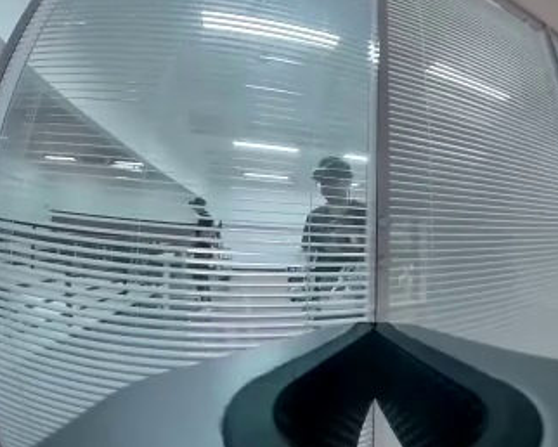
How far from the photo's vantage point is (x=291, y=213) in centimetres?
55.6

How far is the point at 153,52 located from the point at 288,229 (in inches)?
20.21

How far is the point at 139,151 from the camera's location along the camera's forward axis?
0.55 meters

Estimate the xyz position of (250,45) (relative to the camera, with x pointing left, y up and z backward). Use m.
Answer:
(0.092, 0.413, -0.565)

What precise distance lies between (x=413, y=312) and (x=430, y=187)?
0.32m

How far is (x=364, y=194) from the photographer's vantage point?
0.56 meters

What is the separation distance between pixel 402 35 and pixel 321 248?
653mm

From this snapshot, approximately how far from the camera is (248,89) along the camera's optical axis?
56.2 cm

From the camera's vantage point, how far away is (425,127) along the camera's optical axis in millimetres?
576

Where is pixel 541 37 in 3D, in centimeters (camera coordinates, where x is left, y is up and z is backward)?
(-116.1, 91.5, -63.3)

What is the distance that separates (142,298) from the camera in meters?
0.54

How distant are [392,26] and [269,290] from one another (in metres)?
0.78

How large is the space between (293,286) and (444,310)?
0.39 metres

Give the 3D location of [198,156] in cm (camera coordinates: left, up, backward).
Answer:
(17.0, 13.4, -55.3)

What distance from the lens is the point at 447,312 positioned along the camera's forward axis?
1.813 feet

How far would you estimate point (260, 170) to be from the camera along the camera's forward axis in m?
0.56

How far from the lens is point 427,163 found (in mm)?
572

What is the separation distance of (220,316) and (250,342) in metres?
0.08
